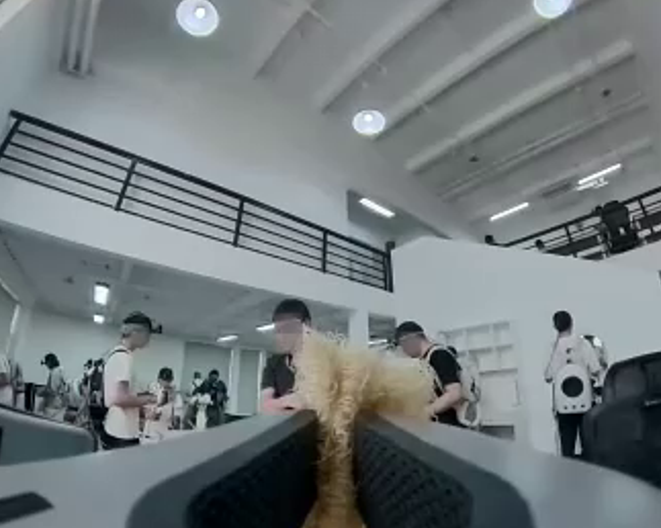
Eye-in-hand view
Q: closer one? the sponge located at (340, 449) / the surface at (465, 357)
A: The sponge located at (340, 449) is closer.
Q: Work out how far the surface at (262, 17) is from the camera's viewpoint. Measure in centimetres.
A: Roughly 386.1 centimetres from the viewpoint.
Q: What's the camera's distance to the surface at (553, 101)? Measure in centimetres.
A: I'd say 481.2 centimetres.
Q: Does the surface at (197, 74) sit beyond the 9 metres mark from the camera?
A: No
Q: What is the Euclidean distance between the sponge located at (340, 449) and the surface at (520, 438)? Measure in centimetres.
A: It's about 431.2 centimetres.
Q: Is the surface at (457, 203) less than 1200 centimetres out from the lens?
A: Yes
